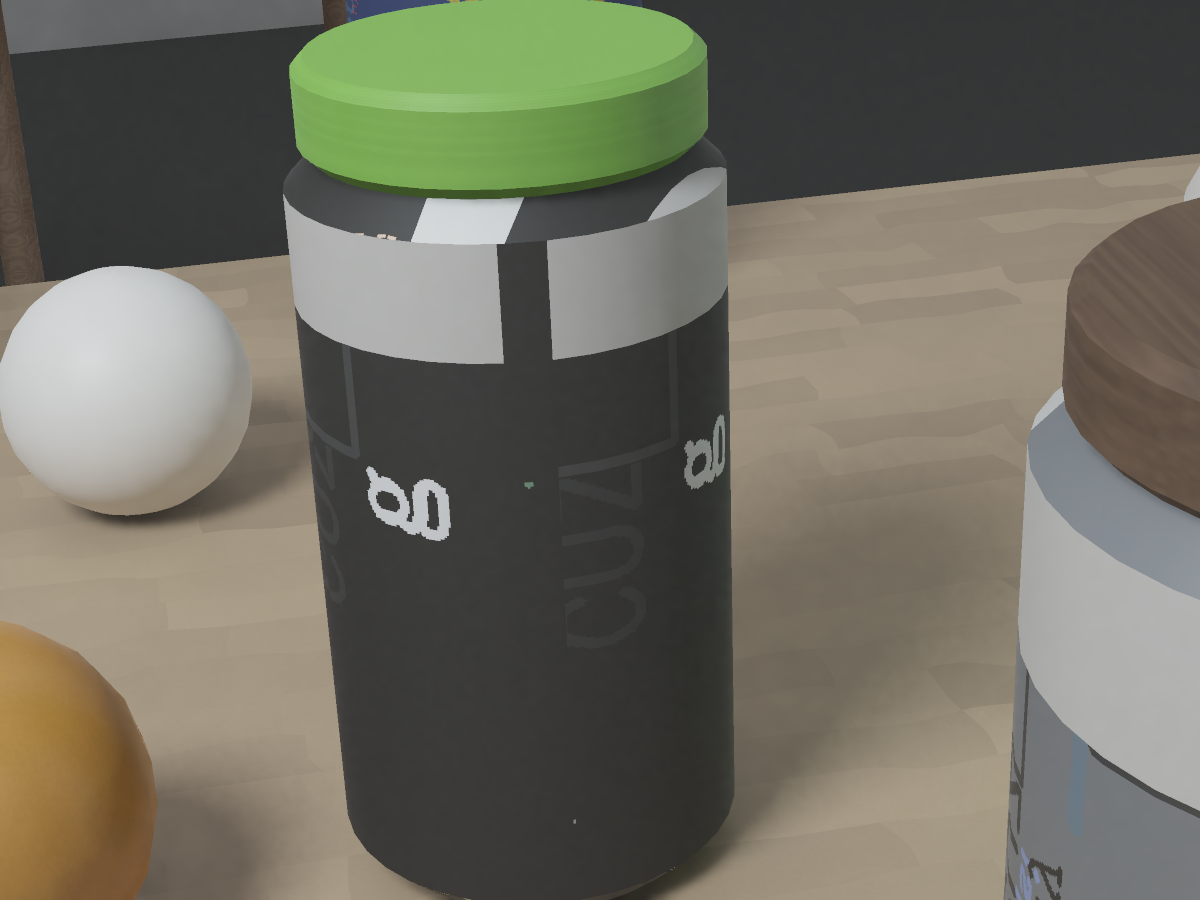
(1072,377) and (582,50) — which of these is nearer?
(1072,377)

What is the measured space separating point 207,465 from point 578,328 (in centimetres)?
19.3

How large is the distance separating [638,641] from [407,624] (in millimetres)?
35

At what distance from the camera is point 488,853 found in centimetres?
33.4

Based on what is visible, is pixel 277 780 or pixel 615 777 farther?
pixel 277 780

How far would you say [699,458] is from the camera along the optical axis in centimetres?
32.1

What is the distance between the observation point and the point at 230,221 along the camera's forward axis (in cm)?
269.6

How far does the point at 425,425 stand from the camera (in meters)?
0.305

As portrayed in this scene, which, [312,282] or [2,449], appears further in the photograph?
[2,449]

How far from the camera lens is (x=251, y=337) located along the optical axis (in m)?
0.587

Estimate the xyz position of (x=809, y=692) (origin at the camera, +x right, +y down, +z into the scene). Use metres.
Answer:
(0.040, 0.047, 0.404)

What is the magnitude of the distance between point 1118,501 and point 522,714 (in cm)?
13.4

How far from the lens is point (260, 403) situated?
0.544 metres

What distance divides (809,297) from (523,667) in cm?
29.9

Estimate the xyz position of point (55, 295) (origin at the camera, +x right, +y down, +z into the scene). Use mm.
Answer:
(-121, -34, 466)

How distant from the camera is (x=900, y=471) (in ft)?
1.616

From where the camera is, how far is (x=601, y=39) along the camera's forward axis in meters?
0.312
